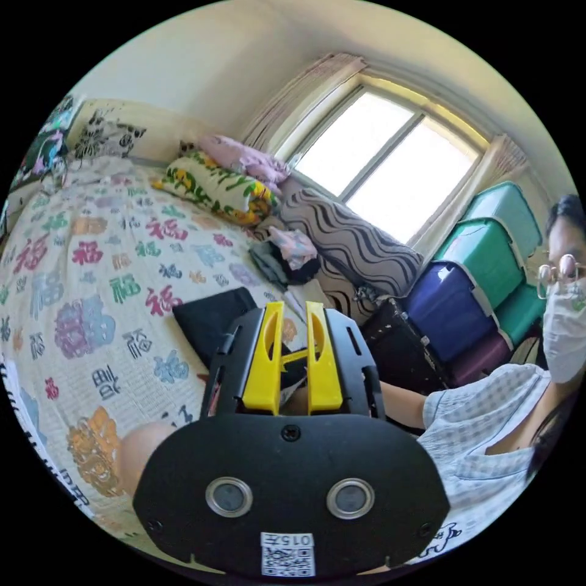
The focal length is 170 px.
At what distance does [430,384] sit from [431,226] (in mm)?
936

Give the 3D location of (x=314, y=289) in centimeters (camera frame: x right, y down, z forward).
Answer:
(10.0, -5.6, 95.6)

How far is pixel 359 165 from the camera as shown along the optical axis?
1160 millimetres

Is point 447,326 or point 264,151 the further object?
point 264,151

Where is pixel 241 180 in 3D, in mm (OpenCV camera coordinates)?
(-334, -719, 858)

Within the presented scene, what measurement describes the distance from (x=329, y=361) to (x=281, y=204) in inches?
50.71

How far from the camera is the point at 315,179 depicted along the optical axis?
4.432 ft

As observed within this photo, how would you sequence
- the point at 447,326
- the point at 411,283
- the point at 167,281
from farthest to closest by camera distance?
the point at 411,283
the point at 447,326
the point at 167,281

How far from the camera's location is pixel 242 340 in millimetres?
87

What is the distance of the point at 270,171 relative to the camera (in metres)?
0.989

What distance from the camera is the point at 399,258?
32.16 inches

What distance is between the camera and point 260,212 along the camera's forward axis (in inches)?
44.82

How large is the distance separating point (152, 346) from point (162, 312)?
10.1 centimetres

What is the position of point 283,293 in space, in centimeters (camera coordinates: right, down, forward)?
(-6.3, -3.0, 81.5)

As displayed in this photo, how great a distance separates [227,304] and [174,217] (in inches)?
23.12

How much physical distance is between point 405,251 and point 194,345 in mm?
1030

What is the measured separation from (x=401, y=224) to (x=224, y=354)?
1523 mm

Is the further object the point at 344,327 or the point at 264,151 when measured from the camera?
the point at 264,151

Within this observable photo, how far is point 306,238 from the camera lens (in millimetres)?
928

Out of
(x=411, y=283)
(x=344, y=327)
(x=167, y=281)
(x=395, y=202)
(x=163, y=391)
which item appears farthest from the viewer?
(x=395, y=202)

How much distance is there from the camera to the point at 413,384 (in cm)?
63.6

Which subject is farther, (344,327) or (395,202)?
(395,202)

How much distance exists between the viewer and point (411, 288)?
2.706 ft
